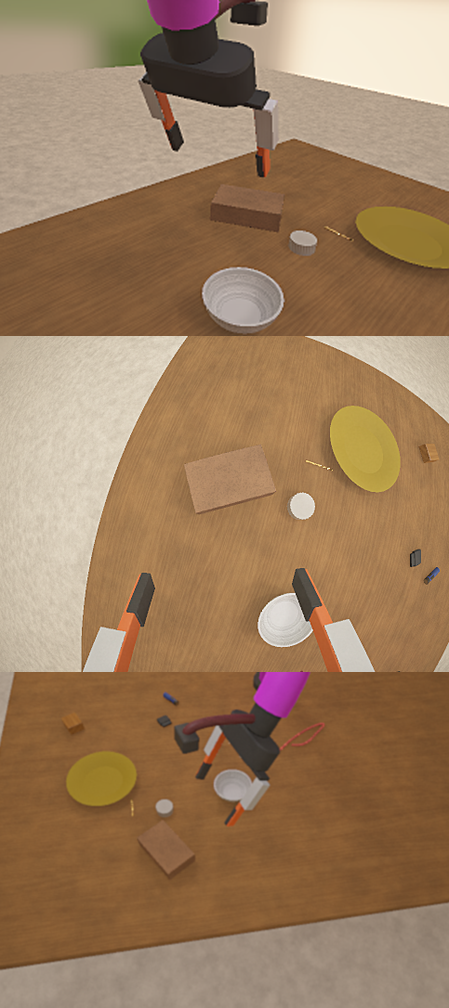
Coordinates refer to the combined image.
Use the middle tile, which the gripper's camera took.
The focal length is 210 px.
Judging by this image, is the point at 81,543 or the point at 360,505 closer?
the point at 360,505

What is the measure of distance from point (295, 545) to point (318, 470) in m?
0.119

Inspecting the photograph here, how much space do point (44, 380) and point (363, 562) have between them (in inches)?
92.69

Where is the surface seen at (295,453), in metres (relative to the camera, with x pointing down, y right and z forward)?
(-0.078, 0.108, 0.295)

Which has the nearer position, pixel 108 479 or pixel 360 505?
pixel 360 505

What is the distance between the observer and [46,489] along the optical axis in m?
0.950

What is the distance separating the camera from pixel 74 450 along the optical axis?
0.970 metres

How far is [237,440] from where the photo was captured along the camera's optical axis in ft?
0.982

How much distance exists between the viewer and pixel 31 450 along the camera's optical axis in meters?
0.994

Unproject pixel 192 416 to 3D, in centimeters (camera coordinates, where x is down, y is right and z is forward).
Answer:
(-14.1, -5.1, 30.7)

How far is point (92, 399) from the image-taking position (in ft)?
3.313

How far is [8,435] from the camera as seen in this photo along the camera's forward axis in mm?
1037

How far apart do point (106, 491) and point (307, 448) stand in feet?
3.187

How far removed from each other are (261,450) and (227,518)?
0.347 feet

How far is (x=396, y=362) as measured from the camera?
1008mm

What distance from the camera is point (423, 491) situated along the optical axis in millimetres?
280

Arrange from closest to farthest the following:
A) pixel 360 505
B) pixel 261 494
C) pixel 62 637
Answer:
pixel 261 494, pixel 360 505, pixel 62 637

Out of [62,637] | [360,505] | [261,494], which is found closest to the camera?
[261,494]

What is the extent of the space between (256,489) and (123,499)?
0.202m

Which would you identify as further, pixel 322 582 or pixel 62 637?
pixel 62 637

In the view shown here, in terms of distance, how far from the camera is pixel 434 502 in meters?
0.276

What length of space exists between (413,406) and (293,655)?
597 millimetres

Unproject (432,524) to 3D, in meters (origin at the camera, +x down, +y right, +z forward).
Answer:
(0.043, 0.440, 0.271)
